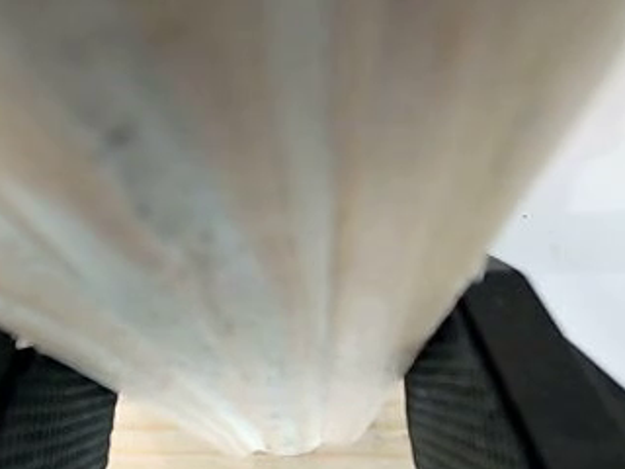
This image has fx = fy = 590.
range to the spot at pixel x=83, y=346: 6.6 centimeters
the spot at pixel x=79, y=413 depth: 7.1 centimeters
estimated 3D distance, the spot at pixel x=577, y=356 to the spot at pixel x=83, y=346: 5.4 centimeters
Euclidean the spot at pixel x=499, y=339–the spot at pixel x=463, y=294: 0.6 centimeters
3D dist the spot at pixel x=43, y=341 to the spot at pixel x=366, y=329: 3.7 centimeters
